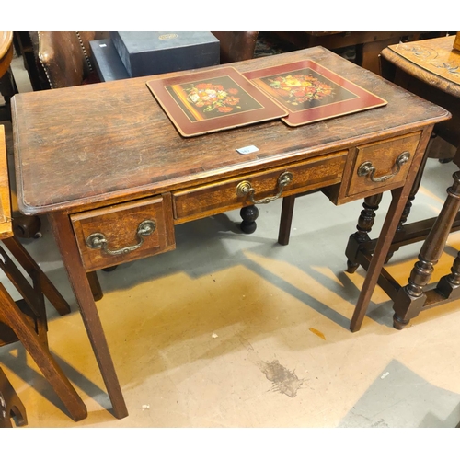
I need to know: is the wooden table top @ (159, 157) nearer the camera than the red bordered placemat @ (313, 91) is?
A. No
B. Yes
B.
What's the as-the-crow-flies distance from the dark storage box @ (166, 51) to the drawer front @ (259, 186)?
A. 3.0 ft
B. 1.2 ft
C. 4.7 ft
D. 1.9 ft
D.
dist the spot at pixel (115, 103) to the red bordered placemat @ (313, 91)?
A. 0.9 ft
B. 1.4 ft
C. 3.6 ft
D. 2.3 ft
B.
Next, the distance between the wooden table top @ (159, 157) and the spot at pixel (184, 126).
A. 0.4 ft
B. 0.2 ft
A.
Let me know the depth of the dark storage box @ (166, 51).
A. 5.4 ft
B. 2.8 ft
A.
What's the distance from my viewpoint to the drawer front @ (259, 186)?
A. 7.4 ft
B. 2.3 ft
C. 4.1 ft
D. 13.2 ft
C.
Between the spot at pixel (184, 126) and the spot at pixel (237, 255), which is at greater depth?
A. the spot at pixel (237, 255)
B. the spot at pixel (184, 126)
A.
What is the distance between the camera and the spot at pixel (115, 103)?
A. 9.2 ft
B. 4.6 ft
B.
